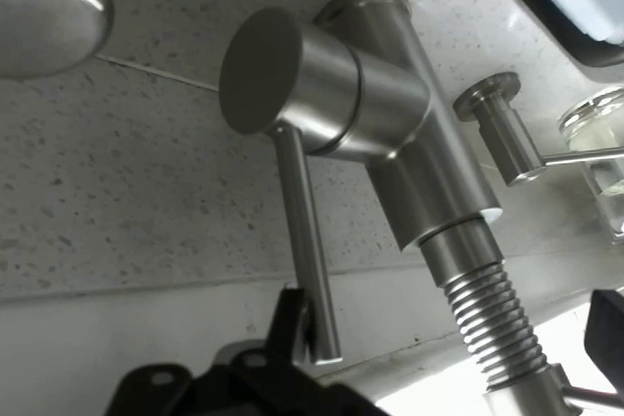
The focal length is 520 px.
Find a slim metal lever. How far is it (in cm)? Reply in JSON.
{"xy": [307, 242], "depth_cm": 16.3}
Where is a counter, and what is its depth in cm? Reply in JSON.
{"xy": [28, 231], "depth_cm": 16.3}
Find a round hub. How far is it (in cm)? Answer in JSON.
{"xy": [327, 90], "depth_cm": 17.8}
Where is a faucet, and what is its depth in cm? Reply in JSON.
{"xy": [425, 160], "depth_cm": 21.9}
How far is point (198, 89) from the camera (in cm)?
25.2
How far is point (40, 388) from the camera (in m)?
0.148
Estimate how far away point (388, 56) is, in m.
0.232
